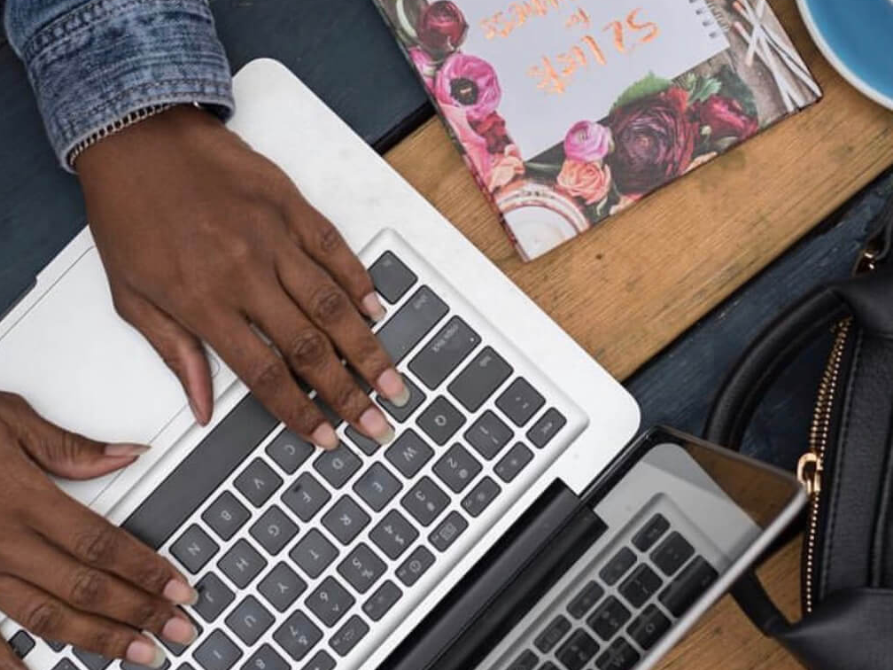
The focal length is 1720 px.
The estimated length of the laptop key located at (x=479, y=379) is 2.5 cm.
Judging by eye, the denim cuff located at (x=128, y=61) is 72.0 cm from the camera.
